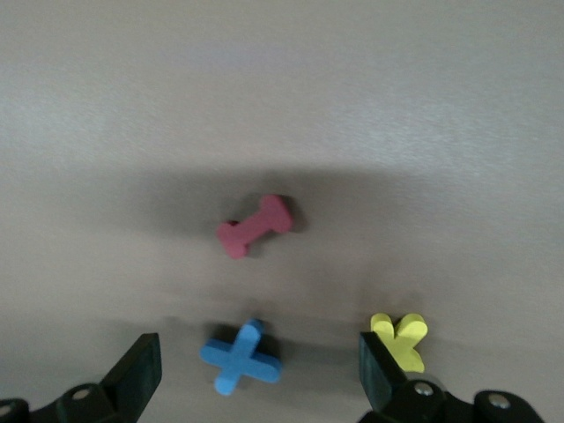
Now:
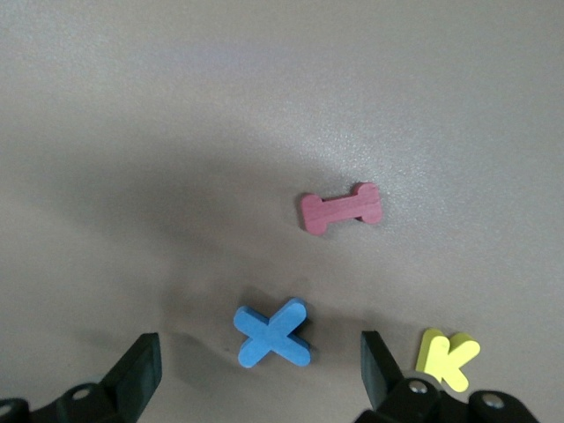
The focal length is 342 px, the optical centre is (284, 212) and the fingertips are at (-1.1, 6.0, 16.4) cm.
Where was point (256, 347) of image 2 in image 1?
[227, 375]
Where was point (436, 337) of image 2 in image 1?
[379, 322]
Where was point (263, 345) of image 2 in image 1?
[232, 372]
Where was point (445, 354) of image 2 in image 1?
[392, 339]
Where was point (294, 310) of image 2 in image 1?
[248, 333]
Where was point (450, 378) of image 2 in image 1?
[404, 363]
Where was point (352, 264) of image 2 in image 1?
[289, 273]
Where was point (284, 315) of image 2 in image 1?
[241, 339]
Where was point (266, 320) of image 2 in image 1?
[228, 348]
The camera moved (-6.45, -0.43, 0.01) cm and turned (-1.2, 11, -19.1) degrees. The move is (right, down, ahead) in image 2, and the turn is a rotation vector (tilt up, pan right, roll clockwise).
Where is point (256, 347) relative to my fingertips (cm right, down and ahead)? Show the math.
Same point in image 1: (227, 375)
Lens distortion: small
Corrected for the turn = (227, 375) rotated by (1.2, -11, 19.1) degrees = (105, 337)
Parallax in x = 105 − 256 = -151 px
Pixels from centre = 105 − 284 = -179 px
Depth = (focal length × move right − pixels from centre × move ahead) ÷ parallax = (342 × (-6.45) − (-179) × 0.01) ÷ (-151) = (-2205.9 − (-1.79)) ÷ (-151) = -2204.11 ÷ (-151) = 14.6 cm
Right of the camera = (x − centre x) × depth ÷ focal length = (256 − 284) × 14.6 ÷ 342 = -1.2 cm
Down from the camera = (y − centre y) × depth ÷ focal length = (347 − 212) × 14.6 ÷ 342 = 5.8 cm
Offset = (right, down, depth) − fingertips = (-1.2, 5.8, 14.6) − (-1.1, 6.0, 16.4) = (-0.1, -0.2, -1.8) cm
Between the fingers? yes
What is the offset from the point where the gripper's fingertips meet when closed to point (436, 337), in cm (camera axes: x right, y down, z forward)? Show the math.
Same point in image 1: (379, 322)
Lens distortion: small
Corrected for the turn = (379, 322) rotated by (1.2, -11, 19.1) degrees = (274, 325)
Parallax in x = 274 − 436 = -162 px
Pixels from centre = 274 − 284 = -10 px
Depth = (focal length × move right − pixels from centre × move ahead) ÷ parallax = (342 × (-6.45) − (-10) × 0.01) ÷ (-162) = (-2205.9 − (-0.1)) ÷ (-162) = -2205.8 ÷ (-162) = 13.6 cm
Right of the camera = (x − centre x) × depth ÷ focal length = (436 − 284) × 13.6 ÷ 342 = 6.0 cm
Down from the camera = (y − centre y) × depth ÷ focal length = (337 − 212) × 13.6 ÷ 342 = 5.0 cm
Offset = (right, down, depth) − fingertips = (6.0, 5.0, 13.6) − (-1.1, 6.0, 16.4) = (7.1, -1.0, -2.8) cm
Between the fingers? no
